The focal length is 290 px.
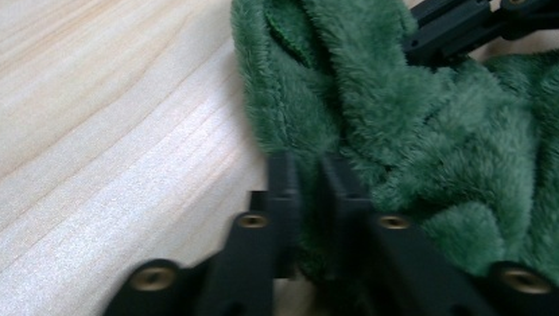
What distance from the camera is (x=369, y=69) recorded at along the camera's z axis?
98 millimetres

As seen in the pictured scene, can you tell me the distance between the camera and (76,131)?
10.9cm

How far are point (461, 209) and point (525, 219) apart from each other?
0.069ft

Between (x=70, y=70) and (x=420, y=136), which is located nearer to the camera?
(x=420, y=136)

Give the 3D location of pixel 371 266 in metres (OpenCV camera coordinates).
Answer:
(0.021, 0.025, 0.066)

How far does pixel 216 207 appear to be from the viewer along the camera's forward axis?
11.1 centimetres

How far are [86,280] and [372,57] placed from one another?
120 millimetres

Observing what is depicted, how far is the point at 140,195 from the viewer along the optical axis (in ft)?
0.349

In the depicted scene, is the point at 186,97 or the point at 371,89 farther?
the point at 186,97

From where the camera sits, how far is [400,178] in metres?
0.093

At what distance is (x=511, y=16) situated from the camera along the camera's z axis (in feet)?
0.316

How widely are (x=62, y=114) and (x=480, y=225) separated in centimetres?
14.6

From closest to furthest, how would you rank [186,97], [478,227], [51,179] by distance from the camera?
[478,227] → [51,179] → [186,97]

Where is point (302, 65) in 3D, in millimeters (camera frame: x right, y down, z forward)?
(8, -34, 106)

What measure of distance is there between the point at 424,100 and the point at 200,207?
3.49 inches

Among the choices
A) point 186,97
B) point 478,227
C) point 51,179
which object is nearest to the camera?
point 478,227

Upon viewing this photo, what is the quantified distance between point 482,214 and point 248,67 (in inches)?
3.31

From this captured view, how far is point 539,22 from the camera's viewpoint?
9.6 cm

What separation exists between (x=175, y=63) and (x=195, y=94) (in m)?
0.018

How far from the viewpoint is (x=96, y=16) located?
0.128 meters

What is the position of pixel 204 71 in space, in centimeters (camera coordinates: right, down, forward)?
(-3.4, -3.8, 13.0)

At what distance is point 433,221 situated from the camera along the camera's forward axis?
85 mm
